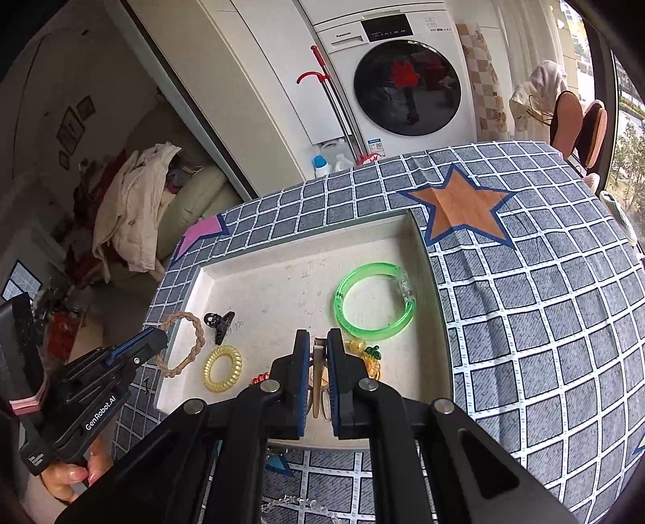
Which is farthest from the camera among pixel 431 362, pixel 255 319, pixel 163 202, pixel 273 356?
pixel 163 202

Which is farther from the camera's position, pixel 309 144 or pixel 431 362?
pixel 309 144

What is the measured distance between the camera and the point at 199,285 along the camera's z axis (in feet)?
1.054

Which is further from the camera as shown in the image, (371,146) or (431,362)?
(371,146)

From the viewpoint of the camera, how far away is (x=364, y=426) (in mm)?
62

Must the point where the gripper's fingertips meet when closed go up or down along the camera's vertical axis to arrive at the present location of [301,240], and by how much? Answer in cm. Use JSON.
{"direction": "up", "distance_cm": 7.6}

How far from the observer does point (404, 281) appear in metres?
0.206

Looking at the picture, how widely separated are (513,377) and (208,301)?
1.177 feet

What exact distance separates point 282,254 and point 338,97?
846 mm

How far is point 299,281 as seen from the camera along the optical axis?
0.274 metres

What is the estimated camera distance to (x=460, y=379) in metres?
0.153

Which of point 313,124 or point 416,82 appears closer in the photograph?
point 416,82

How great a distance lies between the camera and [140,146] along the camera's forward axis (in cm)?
112.2

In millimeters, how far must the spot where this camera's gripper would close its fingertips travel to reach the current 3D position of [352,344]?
76

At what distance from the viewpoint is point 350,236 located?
10.46 inches

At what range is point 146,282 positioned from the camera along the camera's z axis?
113.5 centimetres

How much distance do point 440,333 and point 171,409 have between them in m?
0.290

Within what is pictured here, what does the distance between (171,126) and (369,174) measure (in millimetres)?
1319

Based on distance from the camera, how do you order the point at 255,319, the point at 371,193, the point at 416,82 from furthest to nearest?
the point at 416,82 > the point at 371,193 > the point at 255,319

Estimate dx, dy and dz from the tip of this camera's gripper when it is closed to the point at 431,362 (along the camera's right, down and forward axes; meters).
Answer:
(0.088, 0.030, 0.038)

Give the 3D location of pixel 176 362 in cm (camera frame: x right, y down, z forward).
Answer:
(-17.1, 10.7, 25.6)

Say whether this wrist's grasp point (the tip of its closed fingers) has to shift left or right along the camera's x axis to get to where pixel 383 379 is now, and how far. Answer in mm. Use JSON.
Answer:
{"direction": "right", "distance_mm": 53}

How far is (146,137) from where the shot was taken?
110.2 centimetres

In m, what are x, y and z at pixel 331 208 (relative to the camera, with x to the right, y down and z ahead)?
(0.021, -0.092, 0.337)

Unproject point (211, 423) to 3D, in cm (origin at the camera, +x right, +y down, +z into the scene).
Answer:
(-3.1, 4.4, 6.0)

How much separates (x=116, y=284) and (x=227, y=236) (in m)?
1.284

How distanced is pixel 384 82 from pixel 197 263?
103.5 cm
